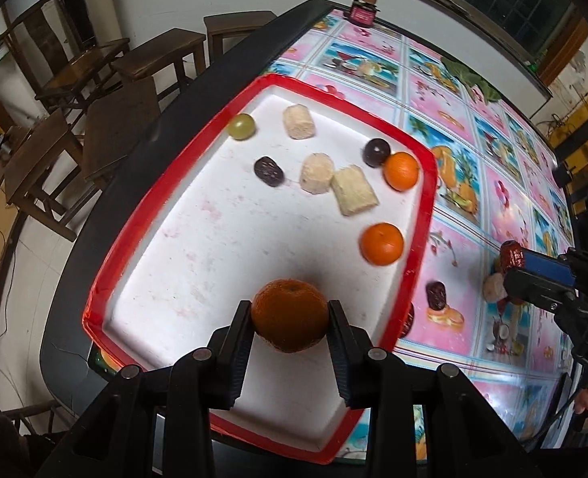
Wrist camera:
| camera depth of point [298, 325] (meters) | 0.10 |
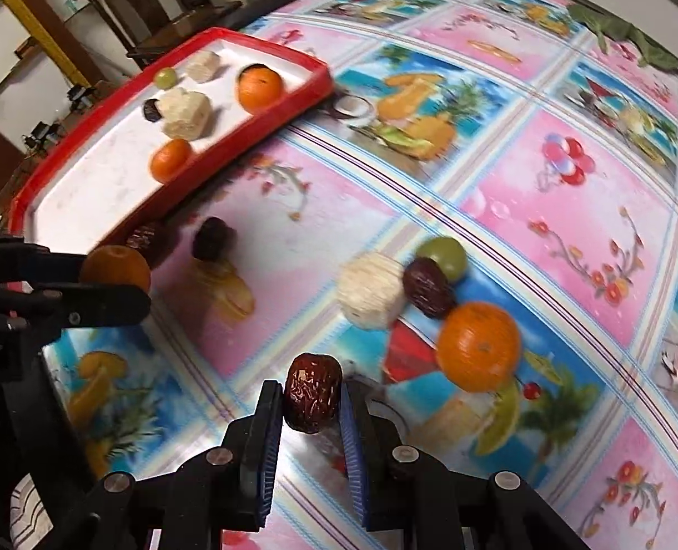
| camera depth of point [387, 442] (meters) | 0.08 |
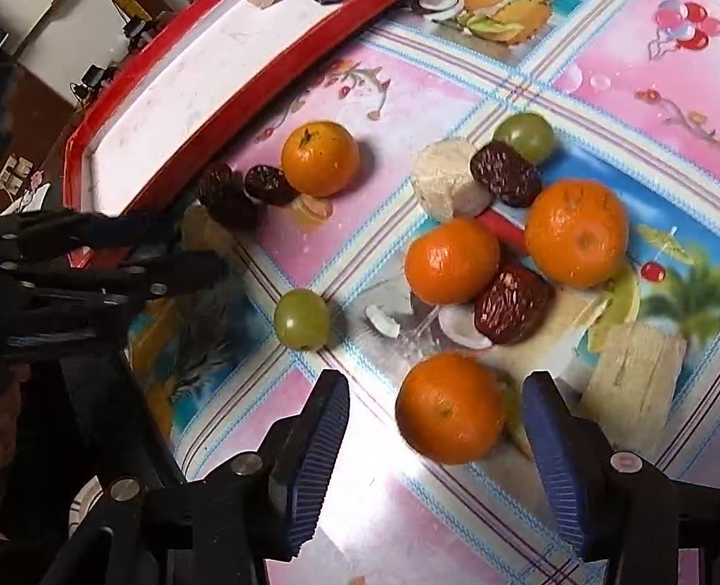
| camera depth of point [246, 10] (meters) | 0.32 |
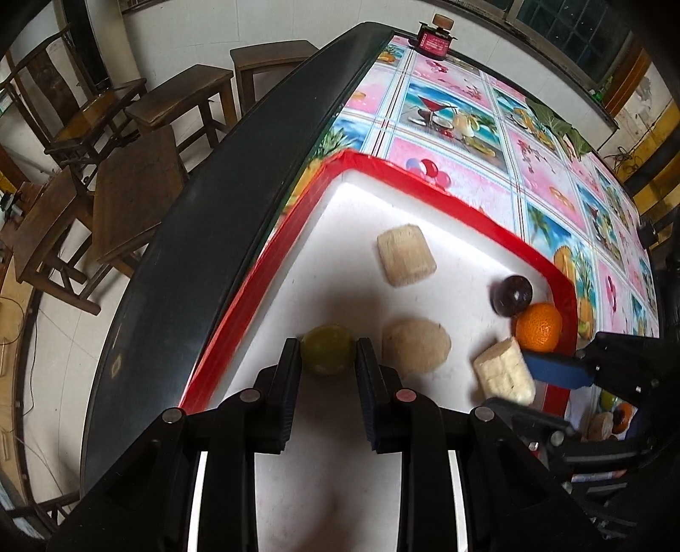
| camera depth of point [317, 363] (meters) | 0.11 |
